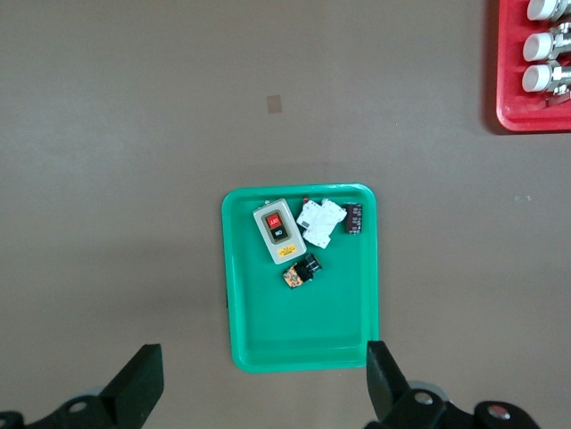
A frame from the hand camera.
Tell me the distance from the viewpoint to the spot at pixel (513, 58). 0.586 metres
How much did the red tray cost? I can't tell the red tray's price from a photo.
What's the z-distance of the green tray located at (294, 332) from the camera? 0.641 metres
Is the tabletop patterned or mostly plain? The tabletop is mostly plain, with a few faint smudges and a small darker square.
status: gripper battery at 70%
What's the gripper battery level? The gripper battery is at 70%.
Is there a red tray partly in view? Yes, at the top right.
